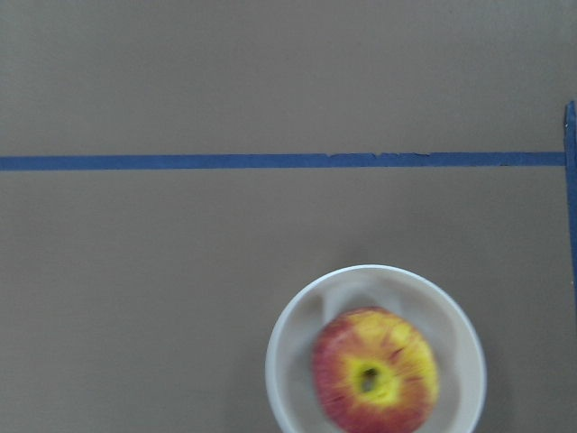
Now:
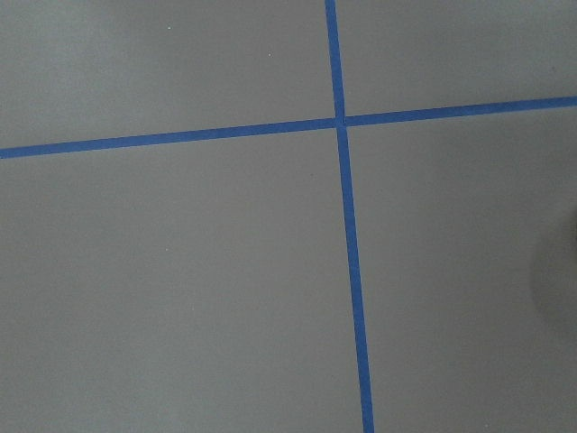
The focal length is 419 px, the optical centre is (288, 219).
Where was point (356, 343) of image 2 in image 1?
out of view
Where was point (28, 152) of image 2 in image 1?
out of view
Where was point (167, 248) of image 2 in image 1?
out of view
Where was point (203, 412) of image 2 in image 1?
out of view
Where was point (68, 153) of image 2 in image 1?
out of view
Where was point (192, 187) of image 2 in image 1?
out of view
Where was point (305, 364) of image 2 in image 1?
out of view
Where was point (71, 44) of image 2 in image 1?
out of view
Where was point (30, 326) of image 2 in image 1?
out of view
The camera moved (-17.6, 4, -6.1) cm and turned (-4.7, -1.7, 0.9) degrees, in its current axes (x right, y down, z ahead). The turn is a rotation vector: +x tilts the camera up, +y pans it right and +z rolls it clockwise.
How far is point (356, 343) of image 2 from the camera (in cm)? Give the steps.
In image 1: out of view, so can't triangulate
Estimated depth ≈ 38.7 cm
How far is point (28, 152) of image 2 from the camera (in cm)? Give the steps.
In image 1: out of view, so can't triangulate
Estimated depth ≈ 41.1 cm
